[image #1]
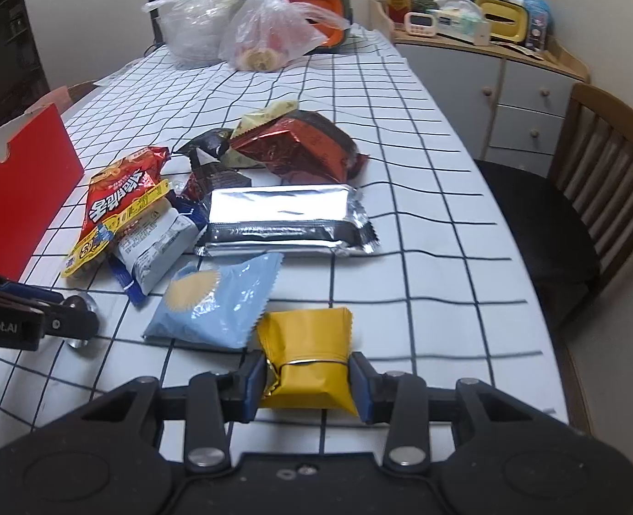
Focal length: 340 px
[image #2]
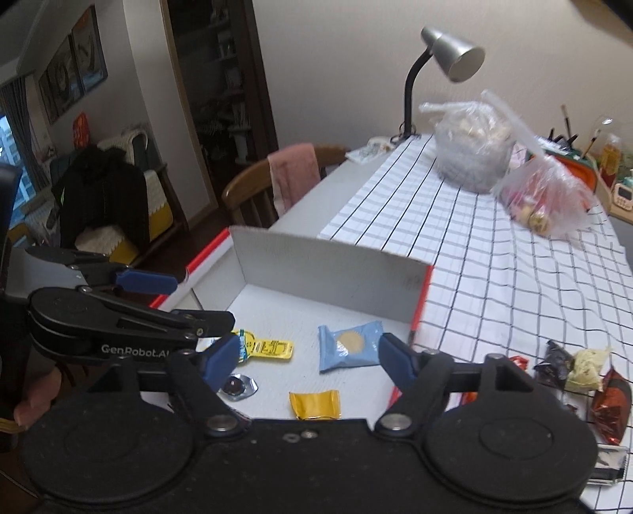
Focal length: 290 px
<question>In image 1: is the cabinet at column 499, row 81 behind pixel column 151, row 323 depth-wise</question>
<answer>yes</answer>
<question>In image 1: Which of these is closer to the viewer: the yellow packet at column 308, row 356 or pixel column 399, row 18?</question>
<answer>It's the yellow packet at column 308, row 356.</answer>
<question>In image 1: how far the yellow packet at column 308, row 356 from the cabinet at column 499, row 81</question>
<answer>89.5 centimeters or so.</answer>
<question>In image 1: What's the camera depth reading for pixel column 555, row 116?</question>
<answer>About 73.8 centimeters from the camera.</answer>
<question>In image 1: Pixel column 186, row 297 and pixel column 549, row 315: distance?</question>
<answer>About 95.4 centimeters.</answer>
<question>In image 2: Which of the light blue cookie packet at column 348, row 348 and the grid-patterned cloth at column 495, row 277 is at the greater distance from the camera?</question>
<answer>Farther: the grid-patterned cloth</answer>
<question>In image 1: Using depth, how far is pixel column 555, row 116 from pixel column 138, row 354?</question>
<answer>It comes to 107.8 centimeters.</answer>
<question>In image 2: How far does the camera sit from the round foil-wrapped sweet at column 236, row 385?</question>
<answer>The depth is 32.6 centimeters.</answer>
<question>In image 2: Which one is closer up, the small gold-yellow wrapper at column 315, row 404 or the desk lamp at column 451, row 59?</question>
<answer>The nearer one is the small gold-yellow wrapper.</answer>
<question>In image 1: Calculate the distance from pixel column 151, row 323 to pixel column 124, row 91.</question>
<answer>I'd say 68.1 centimeters.</answer>
